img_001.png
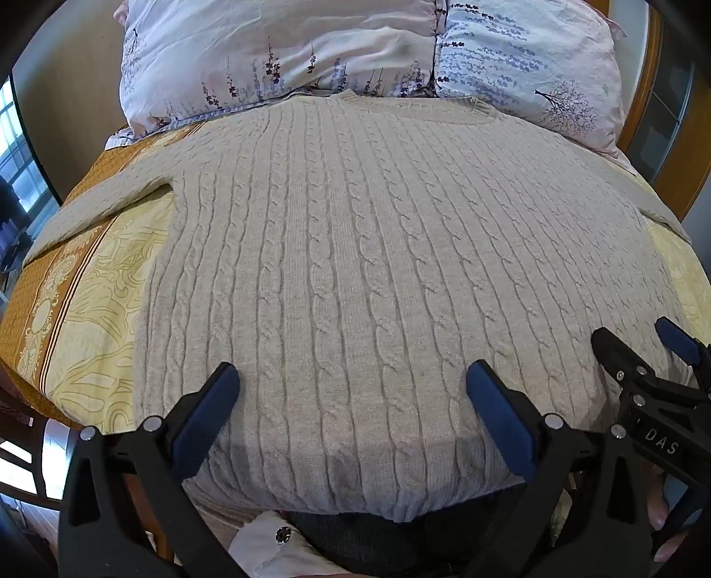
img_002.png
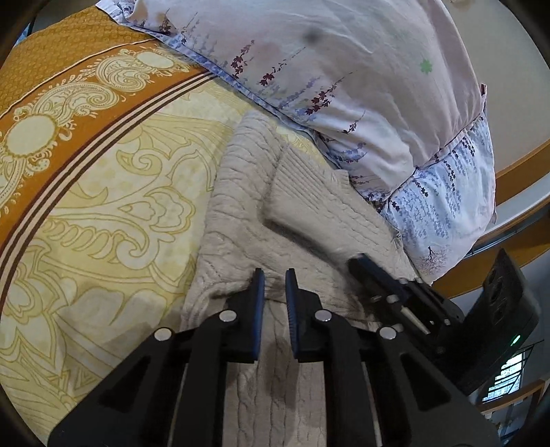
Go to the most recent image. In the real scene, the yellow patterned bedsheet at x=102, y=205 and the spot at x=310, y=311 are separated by 4.6 inches, point to point.
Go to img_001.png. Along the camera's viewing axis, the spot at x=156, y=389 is 3.8 inches out.
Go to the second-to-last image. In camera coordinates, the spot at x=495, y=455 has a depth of 3.4 inches.
